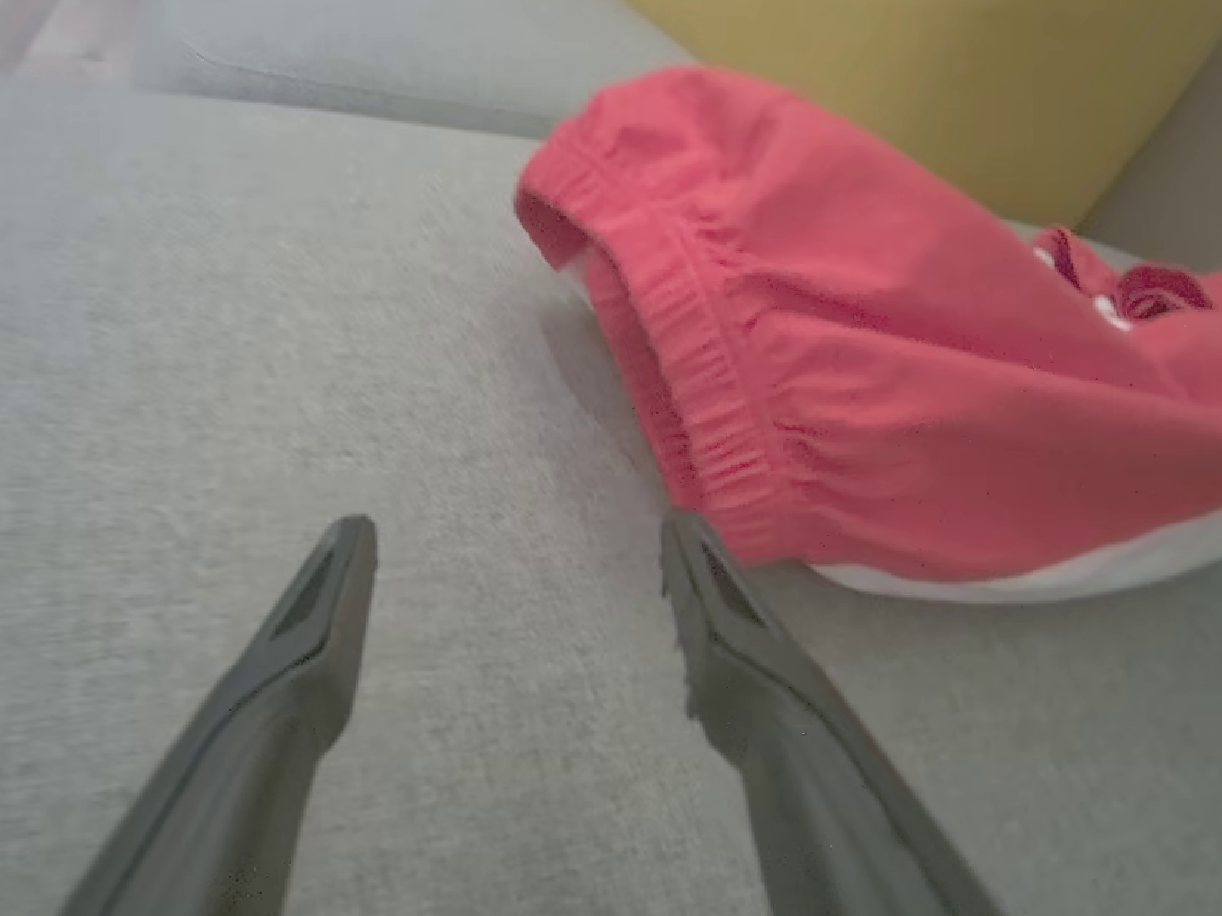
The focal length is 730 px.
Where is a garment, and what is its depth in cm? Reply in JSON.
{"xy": [896, 395], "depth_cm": 14.2}
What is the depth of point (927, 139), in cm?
61.6
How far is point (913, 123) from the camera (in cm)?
61.5
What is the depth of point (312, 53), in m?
0.491
